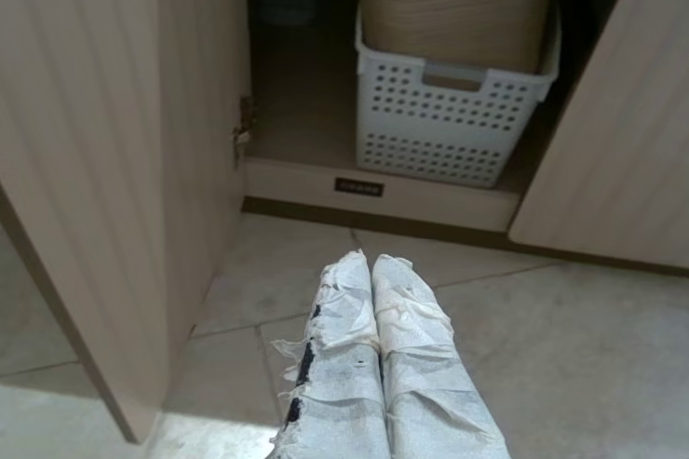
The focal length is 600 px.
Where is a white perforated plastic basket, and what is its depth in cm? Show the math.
Pixel: (436, 132)
Endpoints: (358, 104), (539, 103)
Size in pixels = sqrt((539 - 358)^2 + (104 - 103)^2) = 181 px
Real size ≈ 23.6 cm
Depth = focal length * real size / size in pixels = 600 * 23.6 / 181 = 78.2 cm
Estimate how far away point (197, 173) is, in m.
0.67
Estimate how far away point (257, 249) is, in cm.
91.4
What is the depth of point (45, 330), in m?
0.82
